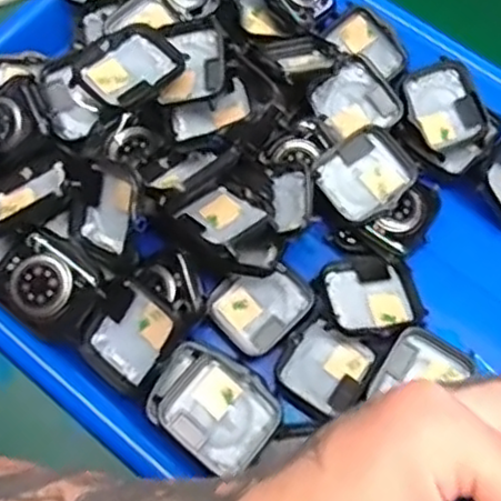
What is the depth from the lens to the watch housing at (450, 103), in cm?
35.2
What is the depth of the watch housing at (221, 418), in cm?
29.5
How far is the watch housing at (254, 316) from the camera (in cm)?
32.4
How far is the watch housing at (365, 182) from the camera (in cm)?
33.5
